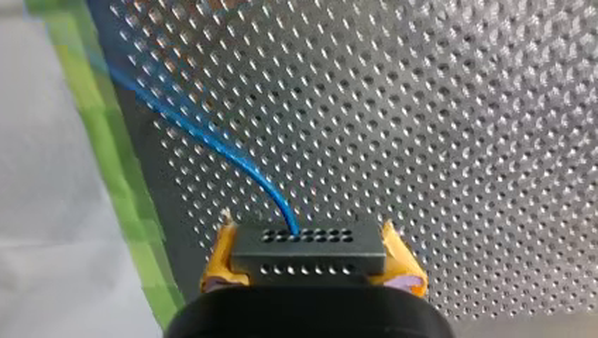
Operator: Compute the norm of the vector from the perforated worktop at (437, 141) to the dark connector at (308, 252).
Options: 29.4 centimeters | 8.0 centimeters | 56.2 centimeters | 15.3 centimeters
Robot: 29.4 centimeters
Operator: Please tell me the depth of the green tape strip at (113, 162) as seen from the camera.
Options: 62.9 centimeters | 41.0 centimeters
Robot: 41.0 centimeters
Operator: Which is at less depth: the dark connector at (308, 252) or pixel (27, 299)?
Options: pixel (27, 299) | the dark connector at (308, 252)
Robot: the dark connector at (308, 252)
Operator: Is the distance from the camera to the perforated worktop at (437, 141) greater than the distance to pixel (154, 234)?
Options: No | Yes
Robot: No
